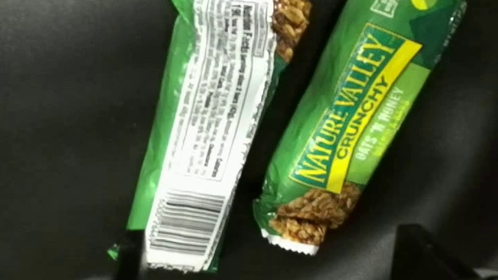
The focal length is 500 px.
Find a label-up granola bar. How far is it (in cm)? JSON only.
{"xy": [357, 102], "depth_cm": 19.4}
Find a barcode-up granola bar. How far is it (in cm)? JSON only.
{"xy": [207, 118], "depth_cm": 18.6}
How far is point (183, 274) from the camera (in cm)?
24.6
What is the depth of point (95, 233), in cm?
22.6
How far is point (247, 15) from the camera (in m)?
0.18
